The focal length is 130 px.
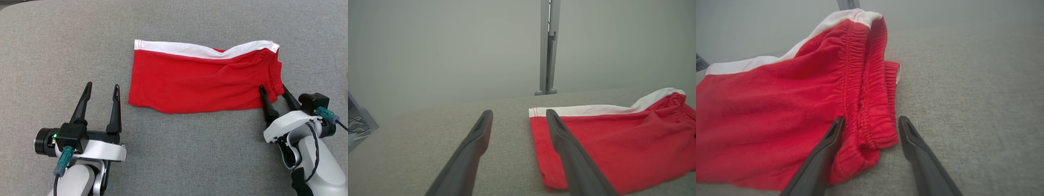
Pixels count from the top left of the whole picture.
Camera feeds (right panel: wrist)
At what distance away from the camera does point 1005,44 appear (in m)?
0.134

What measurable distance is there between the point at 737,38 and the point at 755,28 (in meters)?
0.159

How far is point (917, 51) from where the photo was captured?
159 millimetres

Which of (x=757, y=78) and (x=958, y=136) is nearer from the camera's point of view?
(x=958, y=136)

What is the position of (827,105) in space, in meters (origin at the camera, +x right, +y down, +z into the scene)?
(-0.033, -0.001, 0.106)

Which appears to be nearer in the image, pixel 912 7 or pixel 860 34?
pixel 860 34

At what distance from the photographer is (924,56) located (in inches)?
5.83

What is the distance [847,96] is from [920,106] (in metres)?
0.058

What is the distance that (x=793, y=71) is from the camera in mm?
113

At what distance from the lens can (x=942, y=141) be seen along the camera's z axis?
3.29 inches

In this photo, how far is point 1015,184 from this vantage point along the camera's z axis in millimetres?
62

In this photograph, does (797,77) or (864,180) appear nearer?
(864,180)

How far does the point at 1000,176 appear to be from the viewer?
0.066m

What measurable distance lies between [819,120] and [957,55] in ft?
0.493

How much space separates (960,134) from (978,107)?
2.7 centimetres

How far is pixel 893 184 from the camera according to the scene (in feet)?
0.246

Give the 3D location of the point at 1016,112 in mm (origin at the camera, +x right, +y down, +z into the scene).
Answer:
(98, 5, 85)

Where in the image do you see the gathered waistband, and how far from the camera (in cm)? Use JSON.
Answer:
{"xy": [864, 82], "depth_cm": 11.0}
